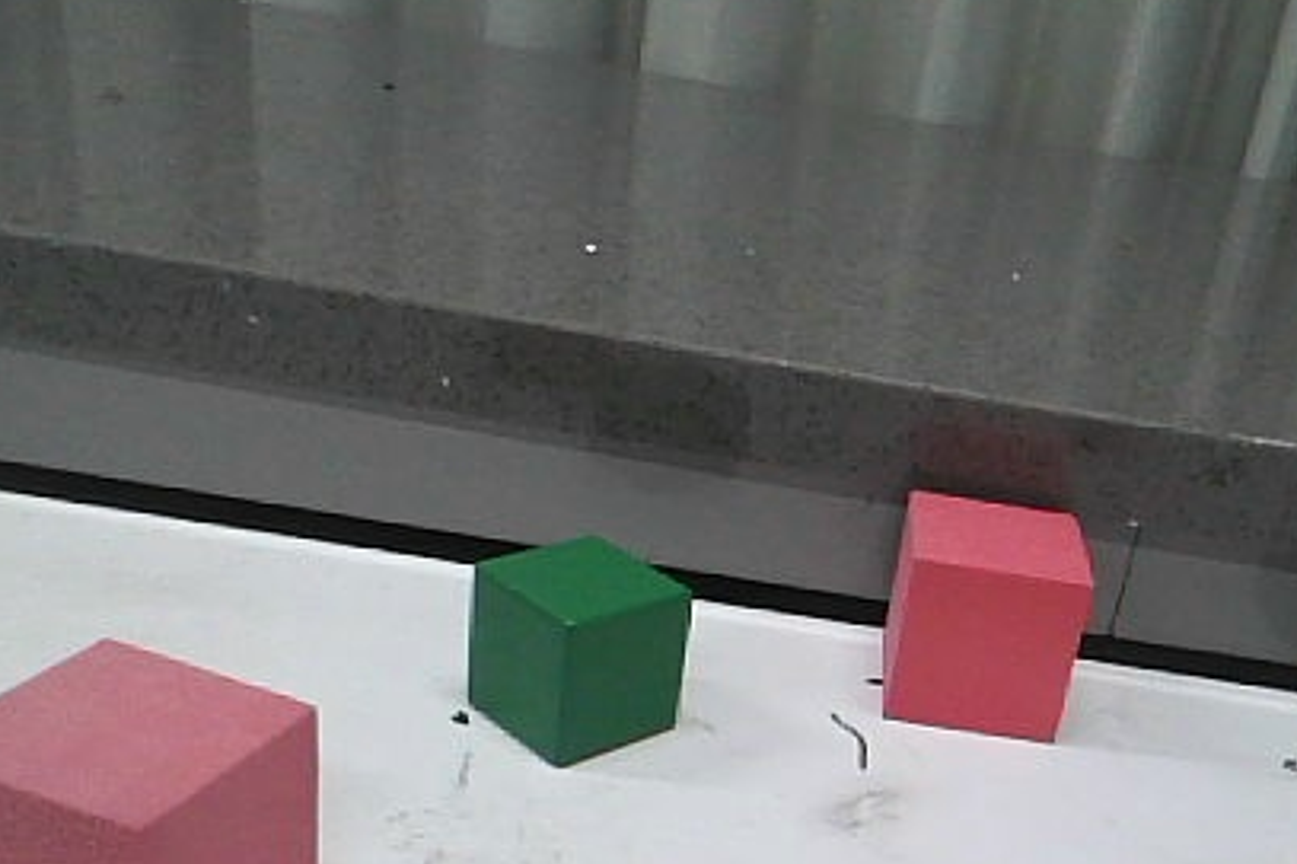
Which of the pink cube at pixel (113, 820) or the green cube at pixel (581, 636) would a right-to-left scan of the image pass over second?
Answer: the pink cube
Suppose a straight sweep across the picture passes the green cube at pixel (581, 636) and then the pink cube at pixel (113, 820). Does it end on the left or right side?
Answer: left
